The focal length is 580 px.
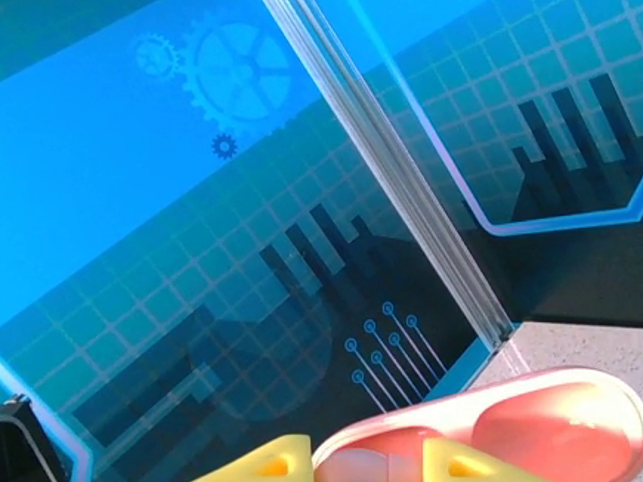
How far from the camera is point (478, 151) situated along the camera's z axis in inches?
26.67

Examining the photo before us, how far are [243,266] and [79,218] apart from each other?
0.185 metres

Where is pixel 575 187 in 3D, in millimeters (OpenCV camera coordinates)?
(271, -58, 599)

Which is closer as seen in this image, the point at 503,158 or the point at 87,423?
the point at 87,423

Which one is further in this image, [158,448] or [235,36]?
[235,36]

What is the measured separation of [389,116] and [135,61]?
31.3 cm

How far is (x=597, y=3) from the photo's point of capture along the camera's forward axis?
0.470 m

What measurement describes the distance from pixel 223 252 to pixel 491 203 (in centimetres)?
33.3

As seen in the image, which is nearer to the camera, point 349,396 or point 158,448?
point 158,448

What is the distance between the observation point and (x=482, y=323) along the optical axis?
0.835 metres

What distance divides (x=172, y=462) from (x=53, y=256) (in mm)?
254

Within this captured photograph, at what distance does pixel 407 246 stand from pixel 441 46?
282mm

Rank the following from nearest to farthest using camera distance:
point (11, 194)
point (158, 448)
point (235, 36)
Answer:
point (11, 194), point (158, 448), point (235, 36)

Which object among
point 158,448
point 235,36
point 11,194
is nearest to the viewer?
point 11,194

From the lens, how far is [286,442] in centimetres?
8.8

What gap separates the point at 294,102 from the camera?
2.429 feet

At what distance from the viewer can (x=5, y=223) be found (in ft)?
1.930

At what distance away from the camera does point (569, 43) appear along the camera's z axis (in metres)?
0.510

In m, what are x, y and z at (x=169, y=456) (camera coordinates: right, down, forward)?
(-0.166, 0.236, 0.640)

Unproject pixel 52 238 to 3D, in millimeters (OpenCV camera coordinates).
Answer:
(-272, -2, 606)

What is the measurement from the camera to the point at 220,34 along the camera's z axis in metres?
0.701

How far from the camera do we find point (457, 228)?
31.32 inches

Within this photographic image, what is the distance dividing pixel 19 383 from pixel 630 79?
0.638m
